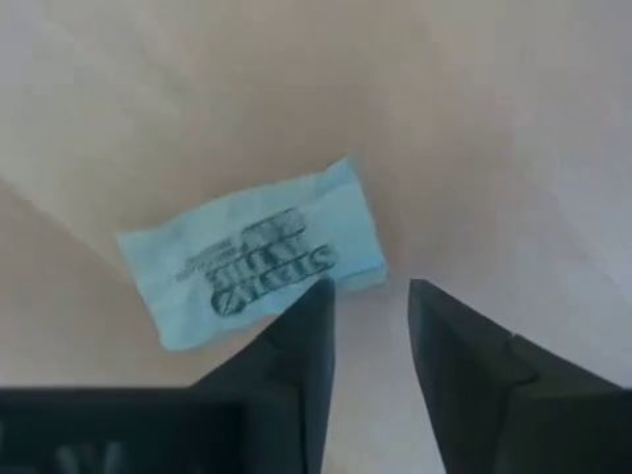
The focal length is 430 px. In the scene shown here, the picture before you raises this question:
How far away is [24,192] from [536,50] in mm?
122

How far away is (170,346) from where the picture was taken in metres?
0.110

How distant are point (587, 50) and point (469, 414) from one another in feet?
0.284

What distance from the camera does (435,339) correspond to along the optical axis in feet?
0.269

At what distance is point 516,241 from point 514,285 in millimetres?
12

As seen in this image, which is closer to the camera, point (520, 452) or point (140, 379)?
point (520, 452)

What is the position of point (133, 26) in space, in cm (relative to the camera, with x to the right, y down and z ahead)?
(-3.9, -4.5, 9.1)

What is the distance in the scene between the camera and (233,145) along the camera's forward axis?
9.8cm

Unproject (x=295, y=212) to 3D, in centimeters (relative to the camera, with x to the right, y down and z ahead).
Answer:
(-0.5, -0.6, 10.3)

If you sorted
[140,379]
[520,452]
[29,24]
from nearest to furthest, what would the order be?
[520,452]
[29,24]
[140,379]

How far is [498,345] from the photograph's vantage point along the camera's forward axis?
0.226 feet

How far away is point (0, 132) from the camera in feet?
0.312

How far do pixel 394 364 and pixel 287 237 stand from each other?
45 millimetres

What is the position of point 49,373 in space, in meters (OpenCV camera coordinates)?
(-0.068, 0.035, 0.110)

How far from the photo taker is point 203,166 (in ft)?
0.326

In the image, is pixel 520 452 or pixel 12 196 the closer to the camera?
pixel 520 452

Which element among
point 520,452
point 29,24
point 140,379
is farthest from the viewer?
point 140,379

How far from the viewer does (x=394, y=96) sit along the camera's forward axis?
0.320 feet

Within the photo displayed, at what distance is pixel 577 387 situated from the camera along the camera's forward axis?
0.057 metres

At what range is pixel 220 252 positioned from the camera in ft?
0.341

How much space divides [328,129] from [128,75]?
4.5 centimetres

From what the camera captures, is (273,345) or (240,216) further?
(240,216)

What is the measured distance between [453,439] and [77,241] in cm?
9.2
